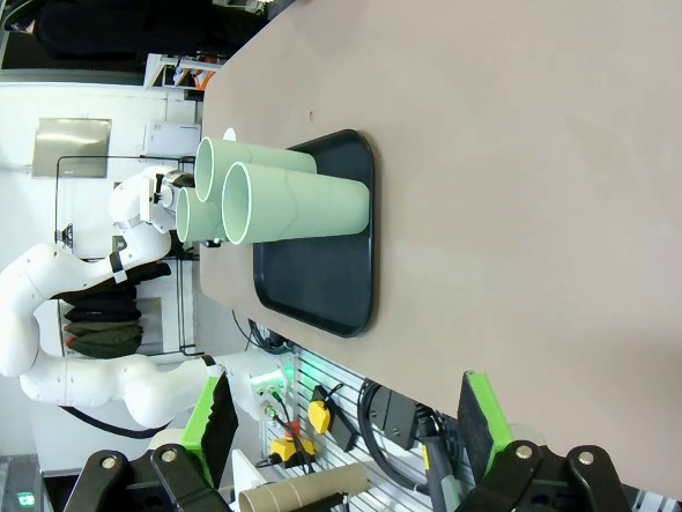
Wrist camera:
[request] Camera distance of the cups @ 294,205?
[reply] 426 mm
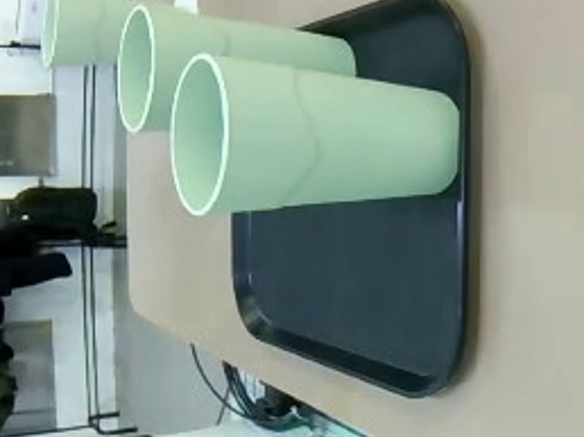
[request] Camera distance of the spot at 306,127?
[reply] 427 mm
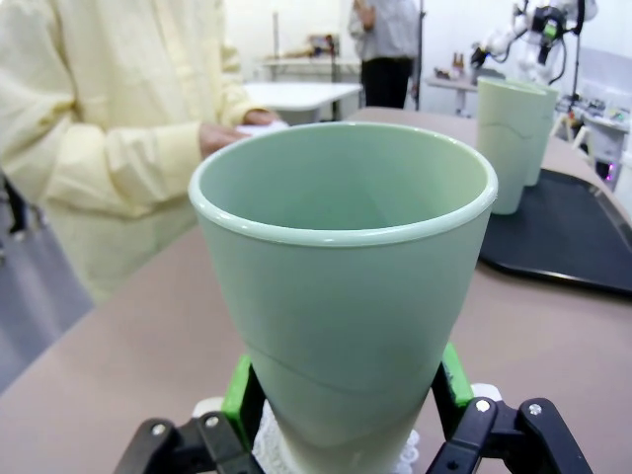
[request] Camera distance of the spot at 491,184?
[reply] 75 mm
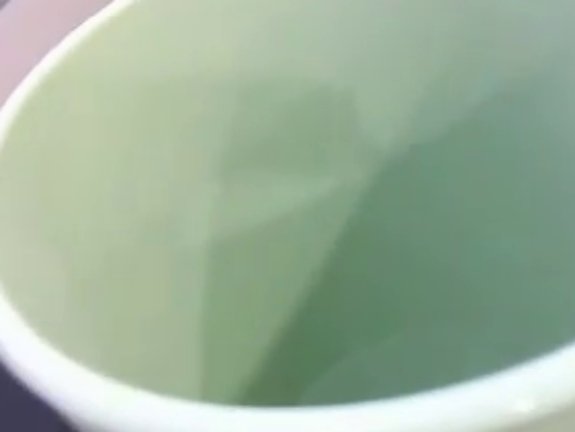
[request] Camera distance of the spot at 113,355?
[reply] 93 mm
